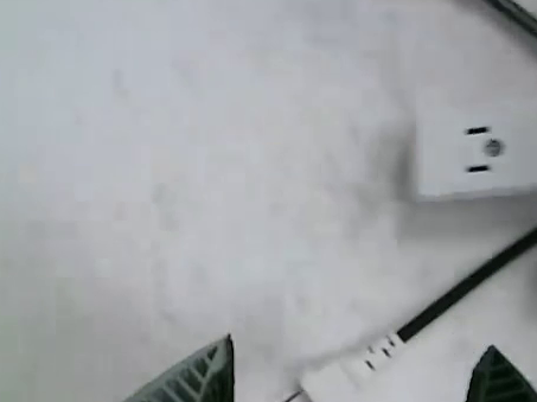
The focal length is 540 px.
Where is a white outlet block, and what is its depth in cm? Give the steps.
Location: (503, 148)
Edge pixels: (500, 194), (502, 104)
Size in the image = √((502 − 500)² + (194 − 104)²) = 90 px
Physical size ≈ 2.6 cm
Depth = focal length × physical size / size in the image = 540 × 2.6 / 90 = 15.6 cm
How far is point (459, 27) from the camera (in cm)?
16.9
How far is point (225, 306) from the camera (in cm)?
19.4
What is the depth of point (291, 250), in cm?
18.8
